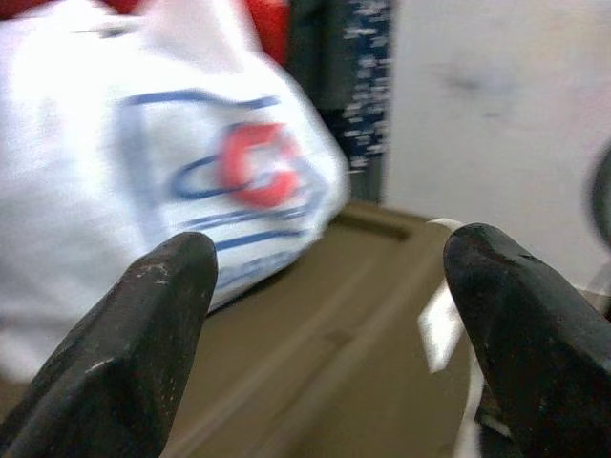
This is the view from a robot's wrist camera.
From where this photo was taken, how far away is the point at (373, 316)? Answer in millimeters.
Depth: 261 mm.
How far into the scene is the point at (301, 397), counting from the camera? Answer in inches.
I'd say 8.1 in.
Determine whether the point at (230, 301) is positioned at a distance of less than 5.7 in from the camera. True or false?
False.
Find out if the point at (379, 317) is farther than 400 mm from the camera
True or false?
False.
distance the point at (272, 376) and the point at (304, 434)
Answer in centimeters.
About 4.1 cm apart.
